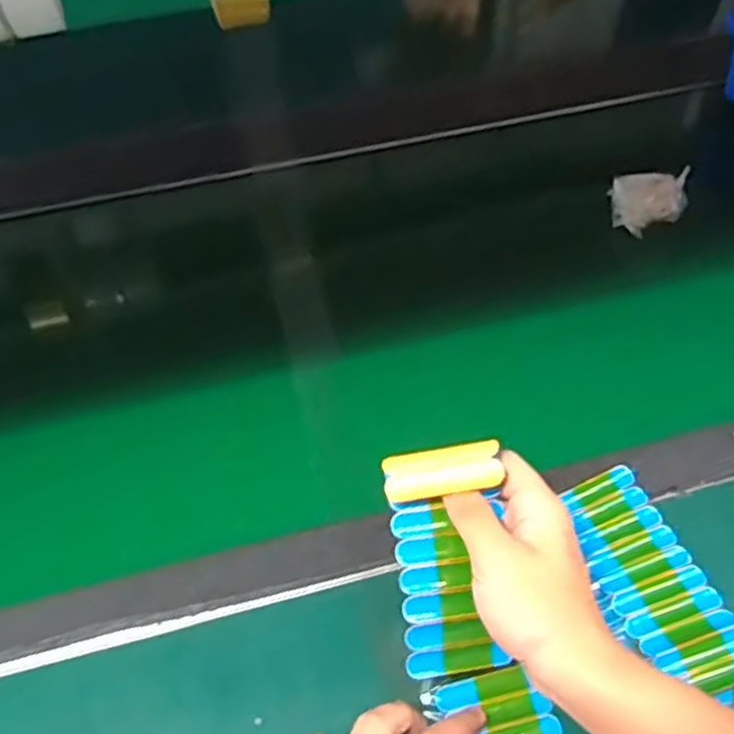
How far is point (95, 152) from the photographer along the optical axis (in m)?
0.81

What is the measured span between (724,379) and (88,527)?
648mm

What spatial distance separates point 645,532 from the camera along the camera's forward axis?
46.9cm

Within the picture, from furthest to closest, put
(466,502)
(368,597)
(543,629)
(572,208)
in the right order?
1. (572,208)
2. (368,597)
3. (466,502)
4. (543,629)

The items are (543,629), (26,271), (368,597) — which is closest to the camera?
(543,629)

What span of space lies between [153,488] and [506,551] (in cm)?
52.1

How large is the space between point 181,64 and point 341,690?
0.65m

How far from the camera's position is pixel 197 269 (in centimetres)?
90.0

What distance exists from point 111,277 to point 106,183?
0.11 meters

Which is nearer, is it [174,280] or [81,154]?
[81,154]

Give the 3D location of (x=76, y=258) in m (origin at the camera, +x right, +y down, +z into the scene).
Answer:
(-0.319, -0.114, 0.866)

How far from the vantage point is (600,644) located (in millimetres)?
349

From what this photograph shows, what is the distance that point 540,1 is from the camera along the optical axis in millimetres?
1493

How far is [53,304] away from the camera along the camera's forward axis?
0.86 m

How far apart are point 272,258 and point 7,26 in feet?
1.14

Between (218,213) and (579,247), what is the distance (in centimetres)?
40.8

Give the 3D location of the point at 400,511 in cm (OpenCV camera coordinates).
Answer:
(1.9, 8.1, 41.3)

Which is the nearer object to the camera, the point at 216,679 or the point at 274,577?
the point at 216,679

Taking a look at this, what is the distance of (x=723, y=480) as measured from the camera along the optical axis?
48.7cm

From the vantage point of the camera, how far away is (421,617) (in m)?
0.40

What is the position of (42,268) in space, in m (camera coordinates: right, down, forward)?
(-0.353, -0.102, 0.856)

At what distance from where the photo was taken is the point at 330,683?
416 mm

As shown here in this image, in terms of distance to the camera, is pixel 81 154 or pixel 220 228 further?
pixel 220 228
